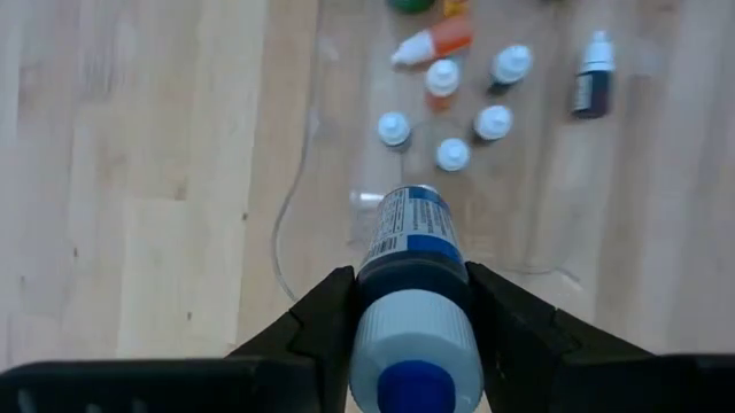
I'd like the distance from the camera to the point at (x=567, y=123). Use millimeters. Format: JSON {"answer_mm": 236}
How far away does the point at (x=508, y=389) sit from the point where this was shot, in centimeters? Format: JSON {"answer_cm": 7.6}
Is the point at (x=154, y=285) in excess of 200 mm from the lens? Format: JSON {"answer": true}
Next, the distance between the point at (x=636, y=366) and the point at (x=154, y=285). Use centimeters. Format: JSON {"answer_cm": 30.0}
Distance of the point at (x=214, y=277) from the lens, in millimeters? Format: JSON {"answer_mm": 267}
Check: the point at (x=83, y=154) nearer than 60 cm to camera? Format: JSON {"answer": true}
